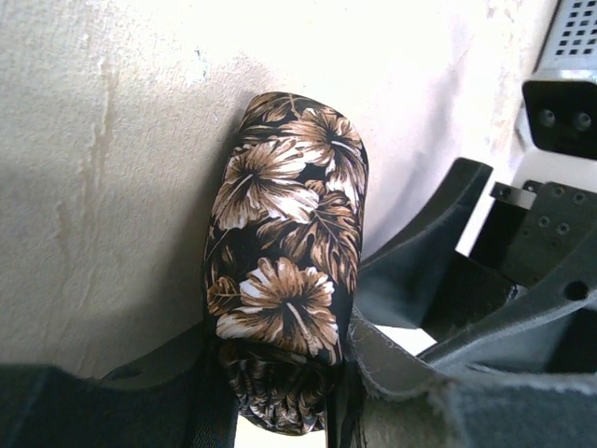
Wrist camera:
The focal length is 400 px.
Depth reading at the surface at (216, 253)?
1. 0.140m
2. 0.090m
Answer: 2
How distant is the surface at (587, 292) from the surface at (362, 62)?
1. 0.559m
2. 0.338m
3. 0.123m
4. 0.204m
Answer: 3
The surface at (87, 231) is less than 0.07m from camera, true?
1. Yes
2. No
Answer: 2
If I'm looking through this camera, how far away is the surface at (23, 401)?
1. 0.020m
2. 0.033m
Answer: 2
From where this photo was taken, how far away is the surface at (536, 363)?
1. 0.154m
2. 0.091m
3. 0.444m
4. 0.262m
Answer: 1
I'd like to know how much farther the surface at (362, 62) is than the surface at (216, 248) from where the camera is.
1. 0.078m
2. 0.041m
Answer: 1
